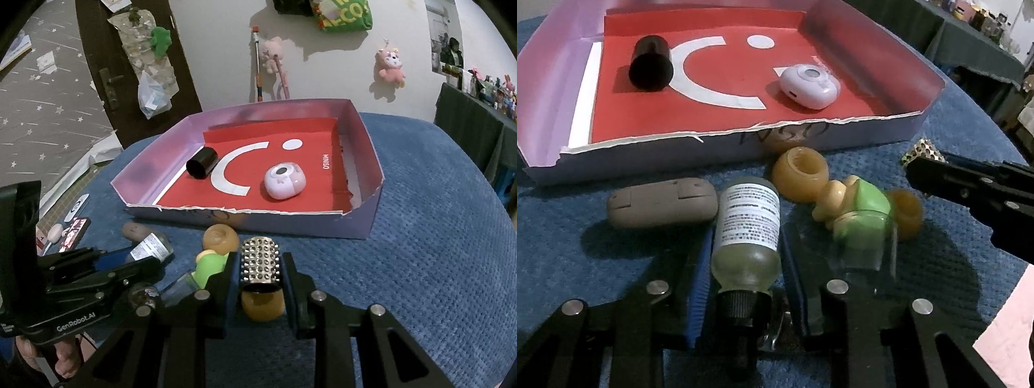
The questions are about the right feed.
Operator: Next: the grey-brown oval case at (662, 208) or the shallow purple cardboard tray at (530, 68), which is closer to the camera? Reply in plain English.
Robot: The grey-brown oval case is closest.
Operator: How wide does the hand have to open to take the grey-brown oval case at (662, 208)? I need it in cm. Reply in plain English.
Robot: Best guess: 1.9 cm.
